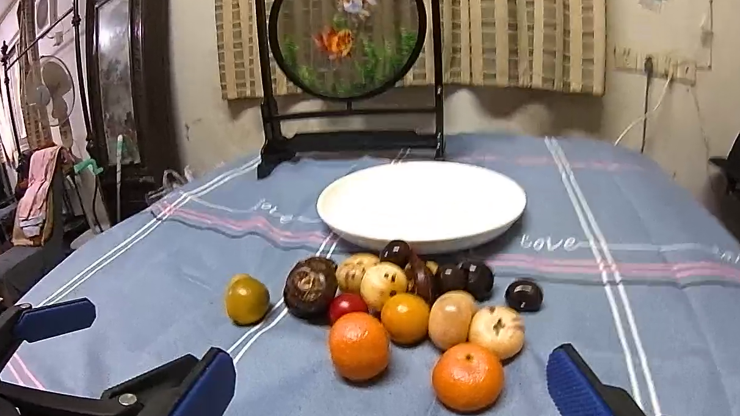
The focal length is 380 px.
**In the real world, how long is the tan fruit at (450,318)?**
About 4.3 centimetres.

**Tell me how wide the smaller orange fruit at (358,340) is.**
About 3.9 centimetres.

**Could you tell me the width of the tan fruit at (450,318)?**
About 2.9 centimetres.

